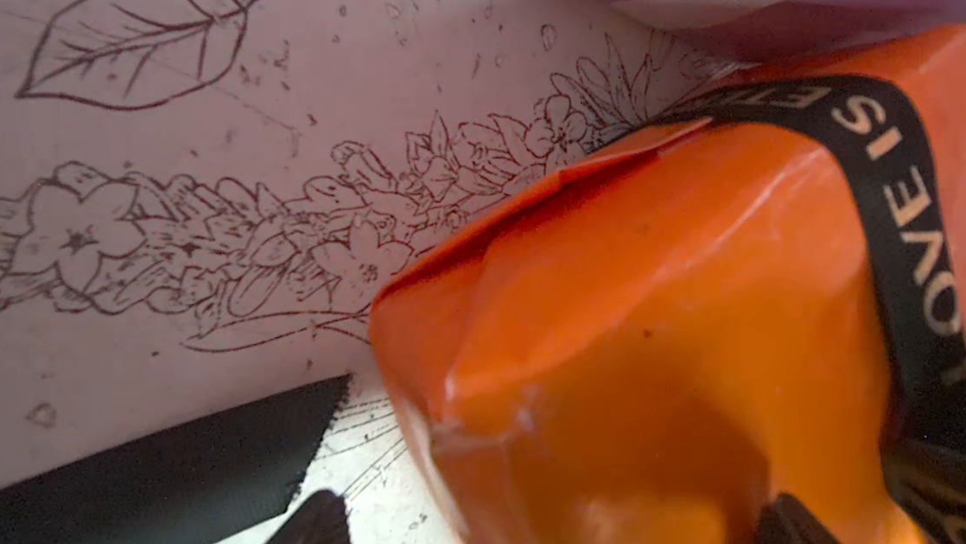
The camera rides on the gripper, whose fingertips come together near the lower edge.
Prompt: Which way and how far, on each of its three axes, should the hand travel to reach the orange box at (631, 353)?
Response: right by 1.1 centimetres / up by 3.2 centimetres / forward by 0.2 centimetres

